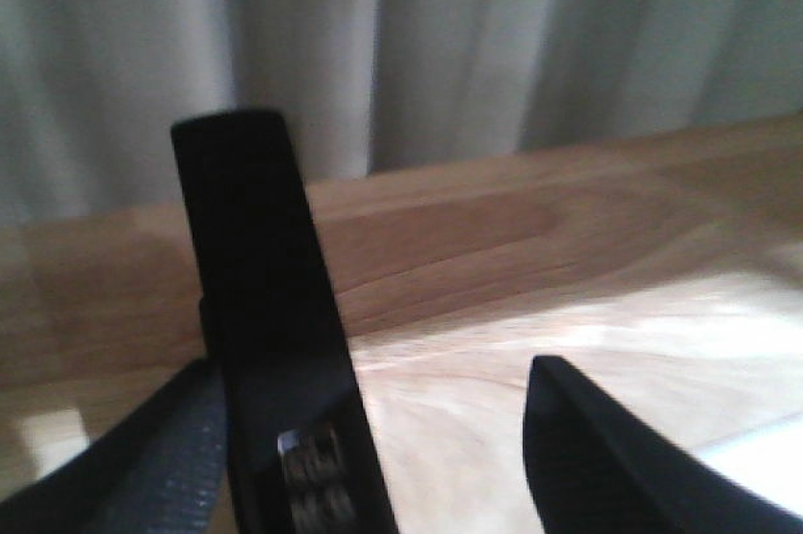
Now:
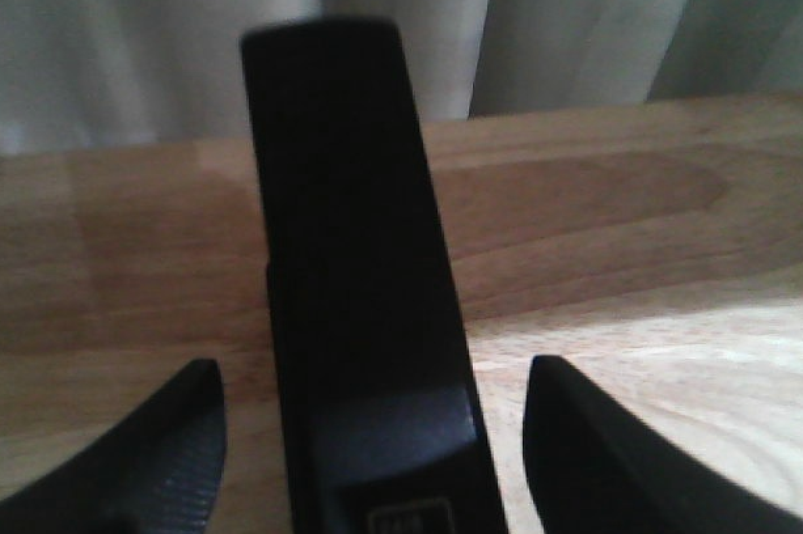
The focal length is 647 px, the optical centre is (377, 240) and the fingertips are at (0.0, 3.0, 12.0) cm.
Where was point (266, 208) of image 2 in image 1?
[198, 257]
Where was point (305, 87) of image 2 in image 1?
[223, 163]
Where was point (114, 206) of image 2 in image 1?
[65, 266]
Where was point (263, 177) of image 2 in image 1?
[195, 233]
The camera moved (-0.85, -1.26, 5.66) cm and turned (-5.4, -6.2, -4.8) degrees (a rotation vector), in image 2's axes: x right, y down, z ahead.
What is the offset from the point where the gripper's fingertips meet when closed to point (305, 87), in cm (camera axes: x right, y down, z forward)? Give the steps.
Same point in image 1: (223, 163)
Lens distortion: small
Corrected for the turn = (223, 163) rotated by (5.4, 6.2, 4.8) degrees = (303, 93)
Shift in y = 93 − 87 = 6 px, too small to triangulate
Depth by eye ≈ 13.6 cm
Right of the camera = (x − centre x) × depth / focal length = (305 − 377) × 13.6 / 647 = -1.5 cm
Down from the camera = (y − centre y) × depth / focal length = (87 − 240) × 13.6 / 647 = -3.2 cm
From the fingertips = (right, down, depth) − fingertips = (-1.5, -3.2, 13.6) − (0.0, 3.0, 12.0) = (-1.5, -6.2, 1.6) cm
Would the fingertips close on that exact spot? no
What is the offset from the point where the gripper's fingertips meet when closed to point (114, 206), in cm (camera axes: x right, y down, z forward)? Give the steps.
Same point in image 1: (65, 266)
Lens distortion: small
Corrected for the turn = (65, 266) rotated by (5.4, 6.2, 4.8) degrees = (148, 183)
Shift in x = 148 − 114 = 34 px
Pixels from centre = 148 − 377 = -229 px
Depth = (focal length × move right − pixels from centre × move ahead) / shift = (647 × (-0.85) − (-229) × 5.66) / 34 = (-549.95 − (-1296.14)) / 34 = 746.19 / 34 = 21.9 cm
Right of the camera = (x − centre x) × depth / focal length = (114 − 377) × 21.9 / 647 = -8.9 cm
Down from the camera = (y − centre y) × depth / focal length = (206 − 240) × 21.9 / 647 = -1.2 cm
From the fingertips = (right, down, depth) − fingertips = (-8.9, -1.2, 21.9) − (0.0, 3.0, 12.0) = (-8.9, -4.2, 9.9) cm
Would the fingertips close on that exact spot? no
